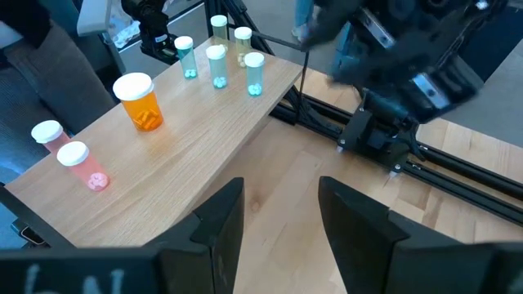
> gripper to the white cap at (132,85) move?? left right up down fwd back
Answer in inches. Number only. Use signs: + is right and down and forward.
(-6.5, -0.5, 9.0)
